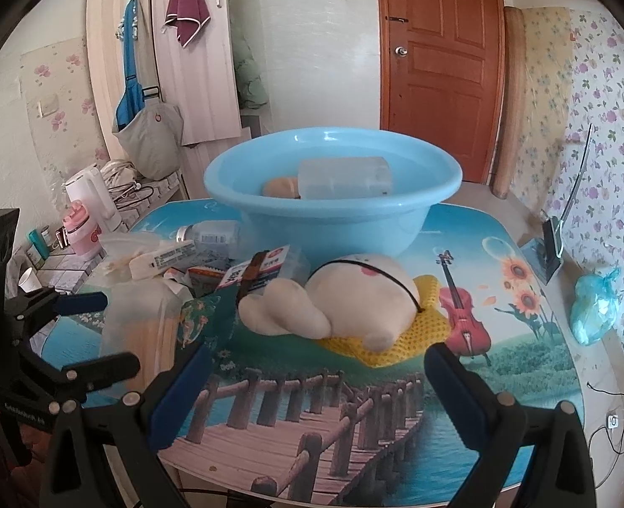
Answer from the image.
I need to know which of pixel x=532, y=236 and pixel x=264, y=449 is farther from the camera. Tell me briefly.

Pixel x=532, y=236 is deeper.

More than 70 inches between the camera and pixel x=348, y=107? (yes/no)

no

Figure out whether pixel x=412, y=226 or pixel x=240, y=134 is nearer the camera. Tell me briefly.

Pixel x=412, y=226.

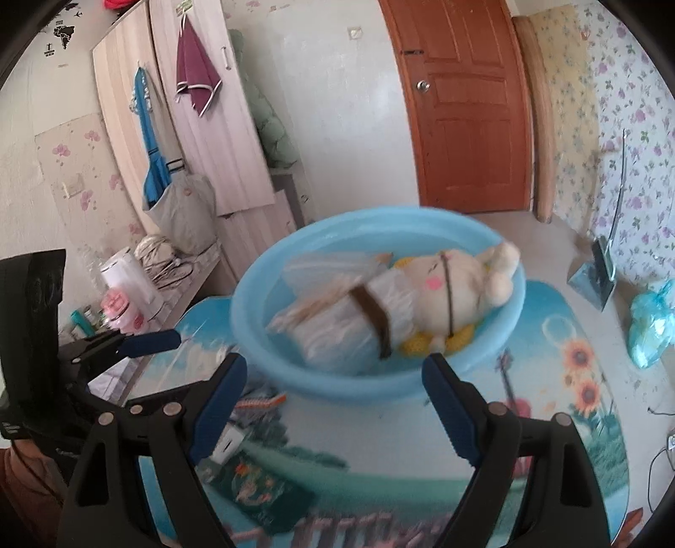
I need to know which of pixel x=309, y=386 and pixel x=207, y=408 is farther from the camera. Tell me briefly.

Pixel x=309, y=386 is deeper.

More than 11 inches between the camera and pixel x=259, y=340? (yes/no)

no

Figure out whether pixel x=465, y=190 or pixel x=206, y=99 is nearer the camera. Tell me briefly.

Pixel x=206, y=99.

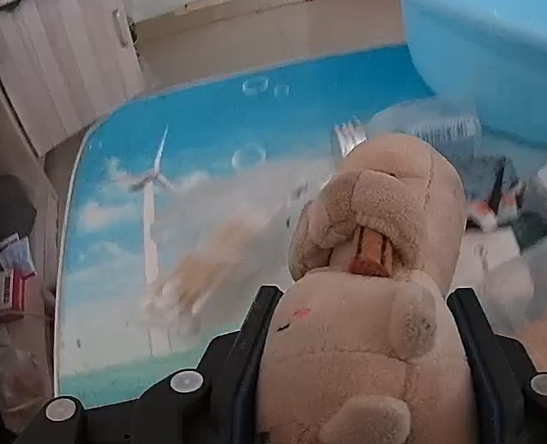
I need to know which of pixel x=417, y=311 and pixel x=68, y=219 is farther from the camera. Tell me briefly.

Pixel x=68, y=219 is deeper.

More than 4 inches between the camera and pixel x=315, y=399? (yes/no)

no

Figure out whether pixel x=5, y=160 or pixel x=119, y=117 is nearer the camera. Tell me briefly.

Pixel x=119, y=117.

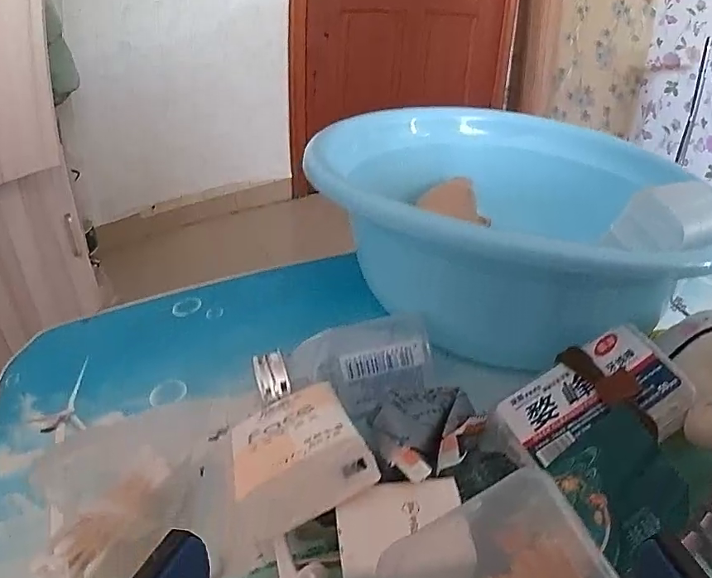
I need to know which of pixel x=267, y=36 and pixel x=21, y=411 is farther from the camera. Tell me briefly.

Pixel x=267, y=36 is deeper.

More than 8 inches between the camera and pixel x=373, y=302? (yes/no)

yes

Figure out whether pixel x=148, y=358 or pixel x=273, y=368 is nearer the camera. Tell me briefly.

Pixel x=273, y=368.

